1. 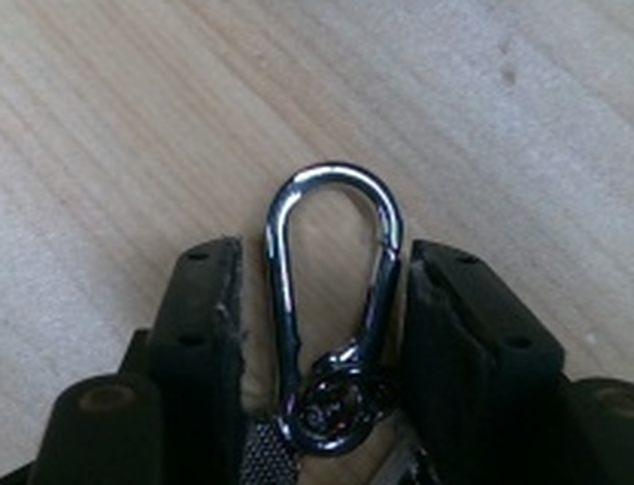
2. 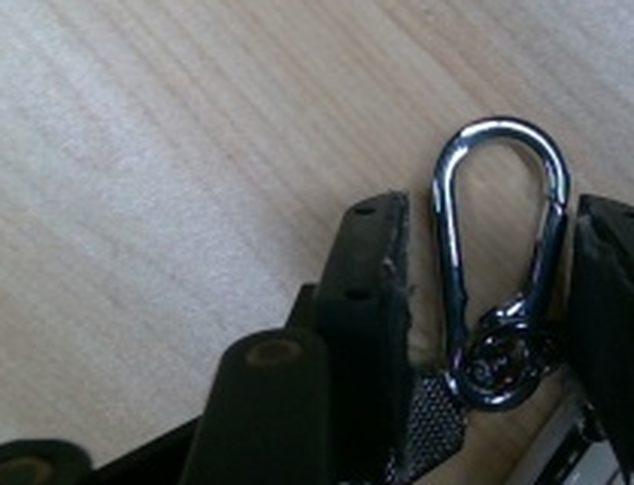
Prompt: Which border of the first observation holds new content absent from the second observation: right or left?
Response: right

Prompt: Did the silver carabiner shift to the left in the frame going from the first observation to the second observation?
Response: no

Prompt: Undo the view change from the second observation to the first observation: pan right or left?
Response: left

